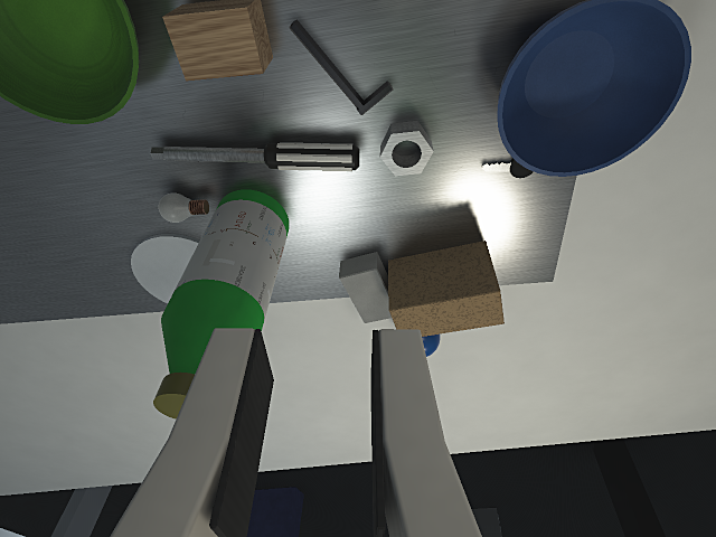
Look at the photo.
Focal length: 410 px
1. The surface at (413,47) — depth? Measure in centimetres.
25.7 centimetres.
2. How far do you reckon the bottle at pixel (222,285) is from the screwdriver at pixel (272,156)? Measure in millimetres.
100 millimetres.
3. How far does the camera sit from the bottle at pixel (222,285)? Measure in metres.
0.255 metres.
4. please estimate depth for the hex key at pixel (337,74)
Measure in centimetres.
26.4 centimetres.
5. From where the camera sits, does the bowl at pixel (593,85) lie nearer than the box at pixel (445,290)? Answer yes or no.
Yes.
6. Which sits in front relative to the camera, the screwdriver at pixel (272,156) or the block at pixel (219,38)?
The block.
